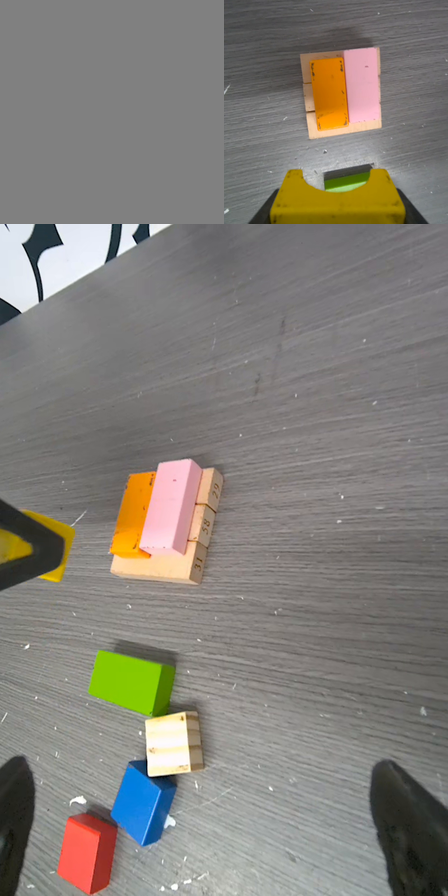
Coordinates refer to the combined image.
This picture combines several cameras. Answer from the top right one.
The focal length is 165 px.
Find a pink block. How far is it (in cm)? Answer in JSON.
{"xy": [362, 84], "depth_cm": 14.5}
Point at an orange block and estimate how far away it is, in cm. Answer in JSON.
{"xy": [330, 93], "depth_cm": 14.3}
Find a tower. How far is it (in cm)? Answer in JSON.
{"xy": [347, 92], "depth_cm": 14.4}
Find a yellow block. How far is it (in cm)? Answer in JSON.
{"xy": [338, 217], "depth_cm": 7.0}
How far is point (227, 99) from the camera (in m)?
0.16
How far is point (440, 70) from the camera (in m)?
0.19
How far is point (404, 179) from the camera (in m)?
0.20
